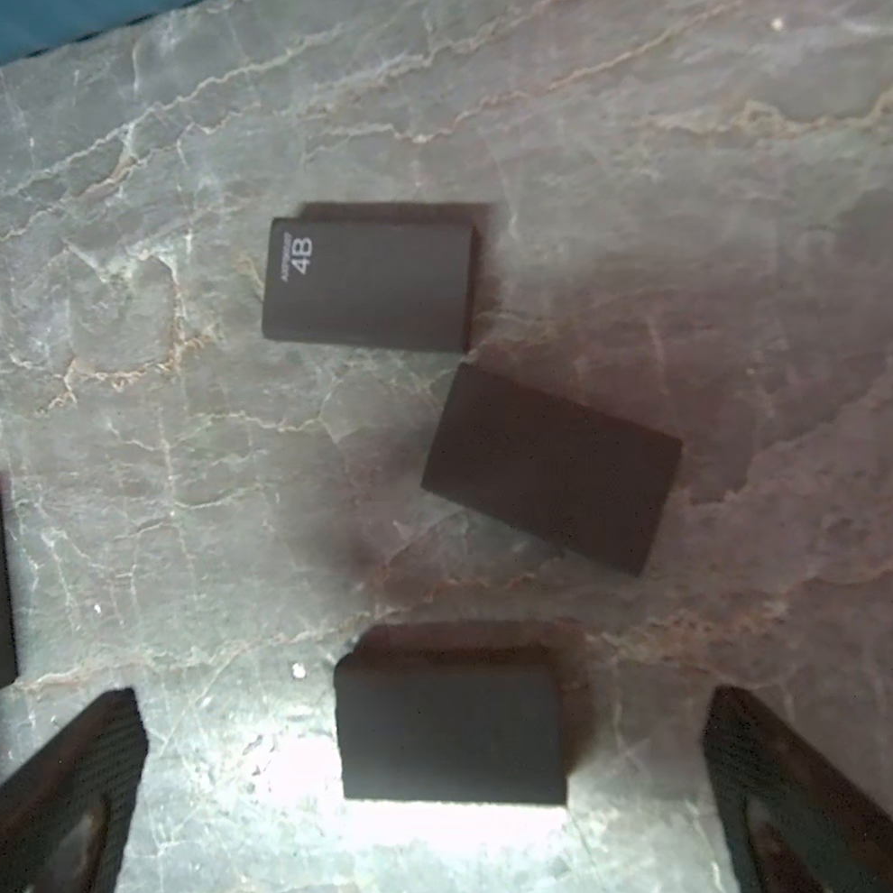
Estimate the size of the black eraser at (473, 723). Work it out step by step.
Physical size ≈ 4.5 cm
Edges: (335, 719), (567, 727)
Size in the image = √((567 - 335)² + (727 - 719)²) = 232 px
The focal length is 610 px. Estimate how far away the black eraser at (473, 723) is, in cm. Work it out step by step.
Distance = focal length · physical size / size in the image = 610 · 4.5 / 232 = 11.8 cm
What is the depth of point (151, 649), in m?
0.144
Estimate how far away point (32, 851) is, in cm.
7.1
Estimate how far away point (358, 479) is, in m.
0.134
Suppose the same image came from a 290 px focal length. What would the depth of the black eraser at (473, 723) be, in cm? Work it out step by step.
Distance = focal length · physical size / size in the image = 290 · 4.5 / 232 = 5.6 cm
